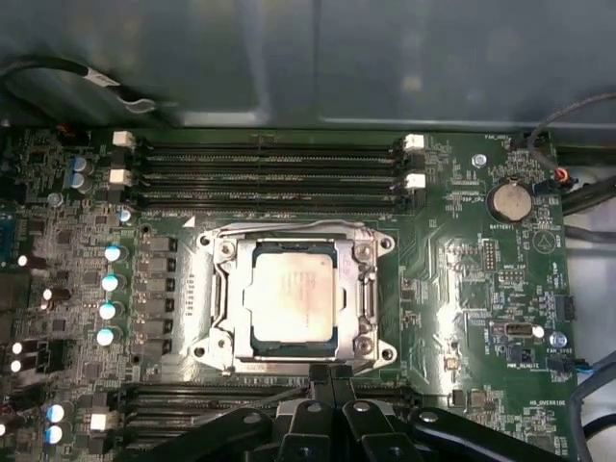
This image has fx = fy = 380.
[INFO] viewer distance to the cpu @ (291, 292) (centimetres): 19
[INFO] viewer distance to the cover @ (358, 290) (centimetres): 19
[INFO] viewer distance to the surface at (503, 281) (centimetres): 20
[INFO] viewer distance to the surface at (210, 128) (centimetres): 21
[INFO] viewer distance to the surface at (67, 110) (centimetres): 19
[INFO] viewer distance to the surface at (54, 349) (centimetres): 19
